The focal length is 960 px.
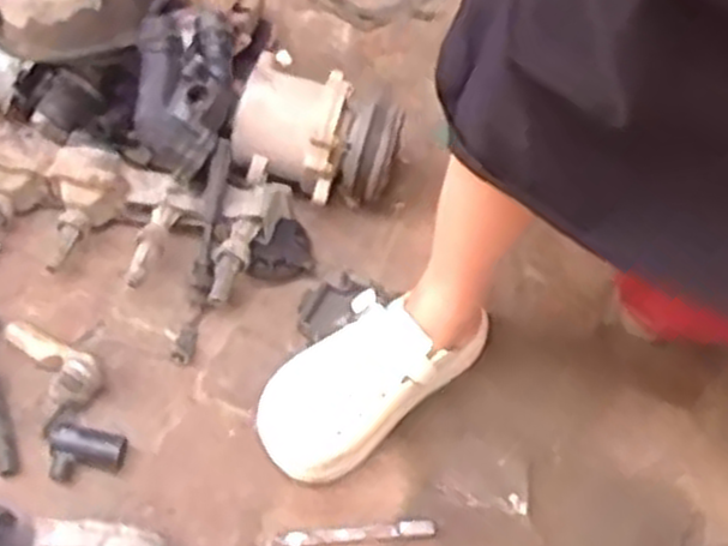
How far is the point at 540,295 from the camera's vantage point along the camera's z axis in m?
0.96

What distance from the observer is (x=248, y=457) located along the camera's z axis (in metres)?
0.84

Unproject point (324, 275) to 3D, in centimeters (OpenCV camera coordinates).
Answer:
(-3.9, 0.2, 95.3)

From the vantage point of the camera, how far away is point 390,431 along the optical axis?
0.86 m

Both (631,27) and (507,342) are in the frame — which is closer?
(631,27)

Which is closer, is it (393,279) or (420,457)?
(420,457)

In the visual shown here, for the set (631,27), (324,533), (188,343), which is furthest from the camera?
(188,343)

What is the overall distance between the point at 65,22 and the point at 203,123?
15.7 cm

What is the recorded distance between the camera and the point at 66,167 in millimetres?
934

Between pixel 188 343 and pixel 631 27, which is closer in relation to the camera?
pixel 631 27

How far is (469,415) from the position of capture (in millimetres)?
890

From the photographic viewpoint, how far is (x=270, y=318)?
3.046ft

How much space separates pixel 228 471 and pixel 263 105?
0.36m

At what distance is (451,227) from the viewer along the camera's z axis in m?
0.77

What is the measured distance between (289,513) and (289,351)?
162 millimetres

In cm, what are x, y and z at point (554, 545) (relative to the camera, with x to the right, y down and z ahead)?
(16.3, 23.3, 82.5)

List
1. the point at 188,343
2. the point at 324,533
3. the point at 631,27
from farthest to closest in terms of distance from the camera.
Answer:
the point at 188,343 → the point at 324,533 → the point at 631,27

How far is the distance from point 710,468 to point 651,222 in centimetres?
34.3

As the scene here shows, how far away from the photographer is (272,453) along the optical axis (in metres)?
0.80

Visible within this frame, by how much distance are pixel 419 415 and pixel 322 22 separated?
558mm

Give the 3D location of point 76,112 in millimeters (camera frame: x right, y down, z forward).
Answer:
(-297, -166, 986)

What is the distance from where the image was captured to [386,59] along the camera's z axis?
3.820 ft

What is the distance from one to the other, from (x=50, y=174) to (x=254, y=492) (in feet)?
1.22
